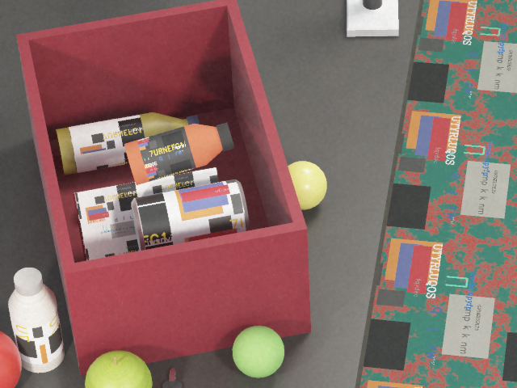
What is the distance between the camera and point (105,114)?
Maybe 2.67 metres.
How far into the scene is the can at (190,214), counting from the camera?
Its depth is about 2.41 metres.
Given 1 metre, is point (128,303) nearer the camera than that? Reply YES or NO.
NO
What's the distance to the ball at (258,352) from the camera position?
About 2.39 metres.
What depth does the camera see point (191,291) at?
2.38 metres from the camera.
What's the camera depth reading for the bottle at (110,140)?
I'd estimate 2.61 metres.
